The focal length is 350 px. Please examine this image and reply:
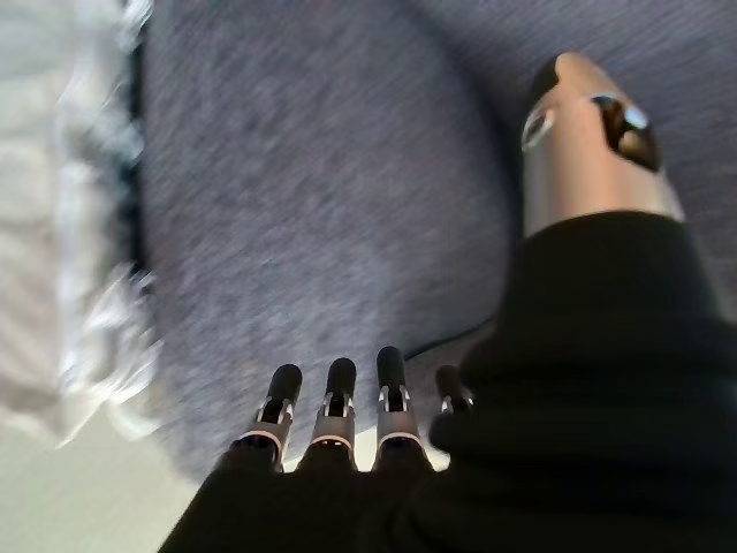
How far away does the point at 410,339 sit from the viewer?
1.314ft

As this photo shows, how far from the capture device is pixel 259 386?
27.2 cm

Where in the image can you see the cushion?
(58, 230)

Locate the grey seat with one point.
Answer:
(323, 174)
